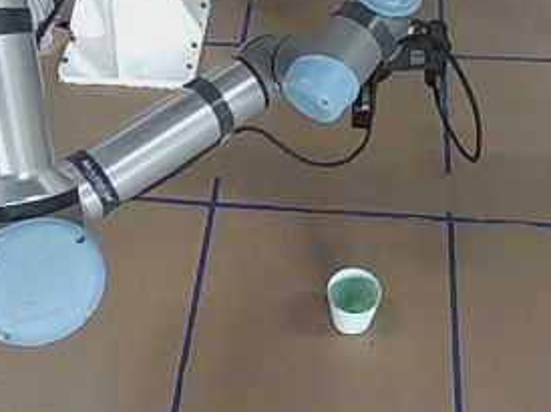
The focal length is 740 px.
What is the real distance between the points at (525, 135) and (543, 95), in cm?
11.6
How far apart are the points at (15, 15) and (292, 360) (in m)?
0.65
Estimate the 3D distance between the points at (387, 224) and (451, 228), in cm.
10.7
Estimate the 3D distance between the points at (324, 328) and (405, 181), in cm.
32.0
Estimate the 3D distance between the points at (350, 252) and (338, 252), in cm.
2.0
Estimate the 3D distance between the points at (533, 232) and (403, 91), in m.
0.38
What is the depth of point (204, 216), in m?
1.24
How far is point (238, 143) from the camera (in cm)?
133.7
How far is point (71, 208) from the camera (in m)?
0.64
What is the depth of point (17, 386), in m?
1.07
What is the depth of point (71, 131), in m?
1.35
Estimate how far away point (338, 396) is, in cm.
105.7
